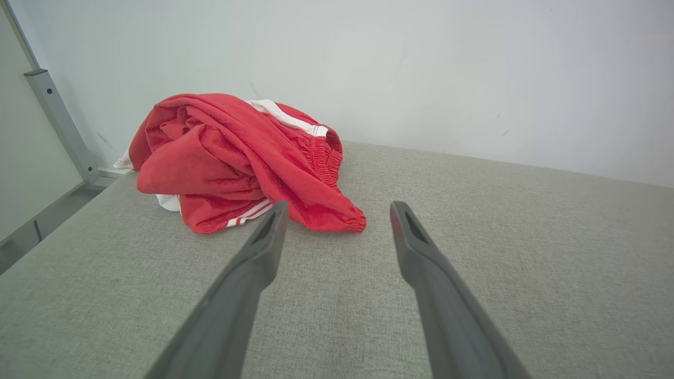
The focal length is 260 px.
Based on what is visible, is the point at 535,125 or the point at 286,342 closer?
the point at 286,342

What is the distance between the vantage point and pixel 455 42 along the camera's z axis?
46.9 centimetres

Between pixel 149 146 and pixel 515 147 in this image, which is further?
pixel 515 147

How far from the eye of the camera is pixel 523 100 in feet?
1.679

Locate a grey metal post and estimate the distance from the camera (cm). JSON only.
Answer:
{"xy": [58, 121], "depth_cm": 57.2}

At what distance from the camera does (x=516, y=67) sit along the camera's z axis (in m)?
0.479

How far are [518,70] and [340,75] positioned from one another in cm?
34.6

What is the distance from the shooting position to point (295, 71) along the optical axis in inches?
20.85

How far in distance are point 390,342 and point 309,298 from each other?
6.5 centimetres

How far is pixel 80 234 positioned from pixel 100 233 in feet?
0.069

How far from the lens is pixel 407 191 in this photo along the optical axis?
12.08 inches

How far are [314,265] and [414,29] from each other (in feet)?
1.501

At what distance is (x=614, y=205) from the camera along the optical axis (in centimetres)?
33.4

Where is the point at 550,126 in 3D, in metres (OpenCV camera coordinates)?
(0.464, -0.119, 0.534)

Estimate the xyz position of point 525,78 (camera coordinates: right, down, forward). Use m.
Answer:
(0.375, -0.202, 0.488)

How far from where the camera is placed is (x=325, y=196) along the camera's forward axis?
22.3cm

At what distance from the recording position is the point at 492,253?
0.784ft

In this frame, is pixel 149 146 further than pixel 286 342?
Yes

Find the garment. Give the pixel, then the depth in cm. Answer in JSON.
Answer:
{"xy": [237, 163], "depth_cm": 21.2}
